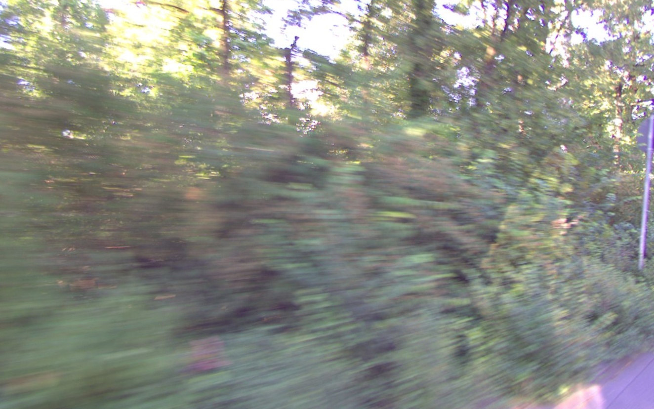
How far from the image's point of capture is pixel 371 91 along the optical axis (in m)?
4.06

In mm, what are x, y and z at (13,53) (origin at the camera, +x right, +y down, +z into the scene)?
(-2163, -1000, 3231)

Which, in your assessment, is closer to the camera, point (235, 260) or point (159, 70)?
point (159, 70)

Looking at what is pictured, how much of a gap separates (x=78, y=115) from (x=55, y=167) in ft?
1.26

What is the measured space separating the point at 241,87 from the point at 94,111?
1.11 metres

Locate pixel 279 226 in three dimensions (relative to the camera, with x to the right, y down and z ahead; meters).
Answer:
(-0.35, 0.16, 3.58)

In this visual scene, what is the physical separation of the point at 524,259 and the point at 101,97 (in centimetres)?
394

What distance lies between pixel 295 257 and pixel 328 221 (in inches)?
25.0

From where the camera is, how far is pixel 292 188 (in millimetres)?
3774

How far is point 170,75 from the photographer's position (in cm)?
355

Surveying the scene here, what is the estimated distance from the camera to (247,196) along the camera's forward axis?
3.55 meters

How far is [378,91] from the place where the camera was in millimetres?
3993

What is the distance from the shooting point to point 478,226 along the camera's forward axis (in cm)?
506

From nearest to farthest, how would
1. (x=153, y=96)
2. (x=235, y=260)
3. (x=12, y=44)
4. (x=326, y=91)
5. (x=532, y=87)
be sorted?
1. (x=12, y=44)
2. (x=153, y=96)
3. (x=235, y=260)
4. (x=326, y=91)
5. (x=532, y=87)

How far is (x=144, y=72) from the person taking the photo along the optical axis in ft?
12.0

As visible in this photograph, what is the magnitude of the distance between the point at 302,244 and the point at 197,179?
1.38m

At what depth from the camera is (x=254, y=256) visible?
11.1ft

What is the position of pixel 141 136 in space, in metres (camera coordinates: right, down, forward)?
(-1.24, -0.44, 3.18)

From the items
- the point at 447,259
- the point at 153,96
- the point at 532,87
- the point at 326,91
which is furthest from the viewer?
the point at 532,87

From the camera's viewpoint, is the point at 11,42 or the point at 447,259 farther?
the point at 447,259

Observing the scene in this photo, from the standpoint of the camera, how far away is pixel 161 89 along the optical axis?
11.8 feet

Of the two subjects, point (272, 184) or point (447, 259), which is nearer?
point (272, 184)

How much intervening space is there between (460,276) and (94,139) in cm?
369
